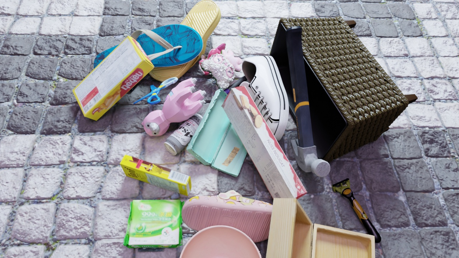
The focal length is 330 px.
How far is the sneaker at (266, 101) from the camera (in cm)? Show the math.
Edges: (252, 56), (280, 139)
True span parallel to the image plane ≈ 21.4 cm
Apparent span = √((280 - 252)² + (139 - 56)²) = 88 px
Distance = focal length × true span / apparent span = 330 × 21.4 / 88 = 80.2 cm
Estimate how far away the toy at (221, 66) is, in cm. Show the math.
Edges: (203, 73), (232, 51)
True span parallel to the image plane ≈ 9.5 cm
Apparent span = √((232 - 203)² + (73 - 51)²) = 36 px
Distance = focal length × true span / apparent span = 330 × 9.5 / 36 = 87.1 cm
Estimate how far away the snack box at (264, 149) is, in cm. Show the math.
Edges: (230, 91), (293, 198)
True span parallel to the image plane ≈ 27.1 cm
Apparent span = √((293 - 230)² + (198 - 91)²) = 124 px
Distance = focal length × true span / apparent span = 330 × 27.1 / 124 = 72.1 cm
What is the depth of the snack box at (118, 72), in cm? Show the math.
Edges: (80, 109), (142, 49)
True span parallel to the image plane ≈ 20.6 cm
Apparent span = √((142 - 80)² + (109 - 49)²) = 86 px
Distance = focal length × true span / apparent span = 330 × 20.6 / 86 = 79.0 cm
